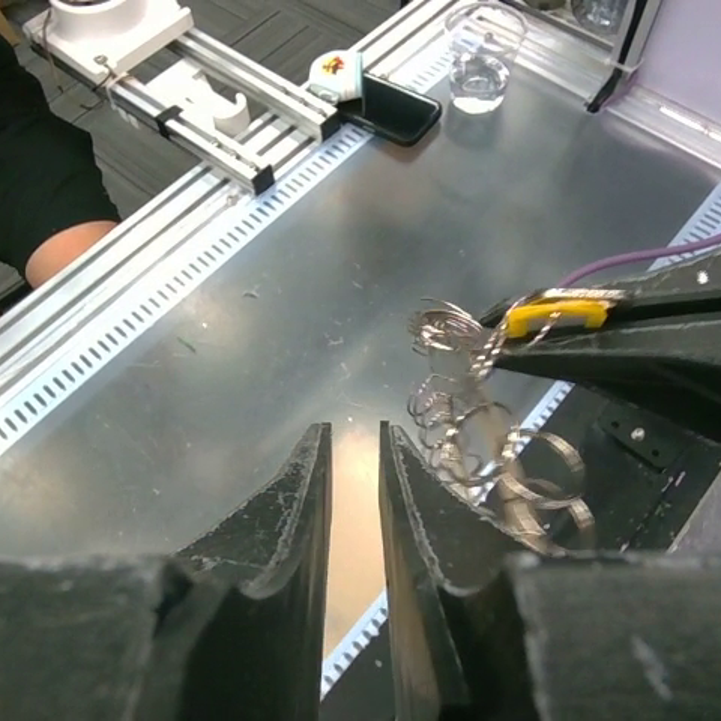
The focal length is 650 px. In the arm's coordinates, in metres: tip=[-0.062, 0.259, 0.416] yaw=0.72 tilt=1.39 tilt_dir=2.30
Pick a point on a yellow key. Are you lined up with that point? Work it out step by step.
Yellow key: at (558, 316)
Going straight down, the gripper lands at: (369, 637)
Gap right in the image ≈ 0.047 m
Gap up in the image ≈ 0.023 m
Image right, in the arm's axes = (cos(yaw), sin(yaw)) = (cos(0.72), sin(0.72)) = (0.752, 0.659)
Image up, in the arm's axes = (-sin(yaw), cos(yaw)) = (-0.659, 0.752)
Move = gap right · image right + gap up · image up = 0.047 · (0.752, 0.659) + 0.023 · (-0.659, 0.752) = (0.020, 0.048) m
Target = tip + move = (-0.062, 0.259) + (0.020, 0.048) = (-0.042, 0.307) m
Distance to move = √(0.020² + 0.048²) = 0.052 m
Lined up (within 0.02 m)? 0.052 ≥ 0.02, so no
